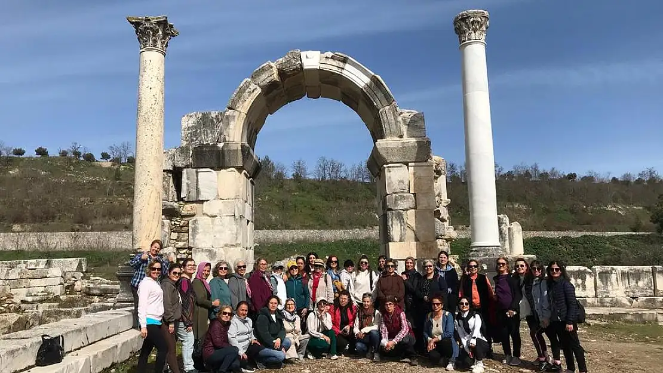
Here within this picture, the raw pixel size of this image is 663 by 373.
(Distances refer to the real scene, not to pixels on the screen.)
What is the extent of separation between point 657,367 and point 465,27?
9101 millimetres

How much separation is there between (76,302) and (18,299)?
2711 millimetres

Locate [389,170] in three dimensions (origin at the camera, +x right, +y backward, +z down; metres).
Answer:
(1.00, -8.29, -0.28)

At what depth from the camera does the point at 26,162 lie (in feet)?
205

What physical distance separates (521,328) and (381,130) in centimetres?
539

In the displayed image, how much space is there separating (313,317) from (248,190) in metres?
3.44

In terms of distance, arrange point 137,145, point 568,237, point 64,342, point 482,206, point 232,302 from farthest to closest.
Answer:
point 568,237 → point 482,206 → point 137,145 → point 232,302 → point 64,342

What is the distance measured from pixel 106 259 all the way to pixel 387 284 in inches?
1155

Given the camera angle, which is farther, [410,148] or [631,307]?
[631,307]

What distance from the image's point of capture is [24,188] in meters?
50.9

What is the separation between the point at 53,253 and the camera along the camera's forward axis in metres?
34.4

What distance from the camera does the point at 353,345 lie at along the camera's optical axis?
22.6 ft

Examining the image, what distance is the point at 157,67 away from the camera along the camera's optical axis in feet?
34.4

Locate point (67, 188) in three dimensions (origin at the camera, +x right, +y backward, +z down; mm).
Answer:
(-28203, -51375, 255)

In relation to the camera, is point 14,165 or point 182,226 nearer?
point 182,226

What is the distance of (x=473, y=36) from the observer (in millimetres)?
12797

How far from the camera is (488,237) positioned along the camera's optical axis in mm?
12141

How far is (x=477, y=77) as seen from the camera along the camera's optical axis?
12727 millimetres

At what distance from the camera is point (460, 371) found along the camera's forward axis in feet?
19.5

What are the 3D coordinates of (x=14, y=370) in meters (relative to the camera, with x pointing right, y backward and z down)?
(-2.97, -4.52, 1.73)

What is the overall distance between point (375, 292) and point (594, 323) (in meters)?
7.28

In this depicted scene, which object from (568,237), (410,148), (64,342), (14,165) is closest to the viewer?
(64,342)
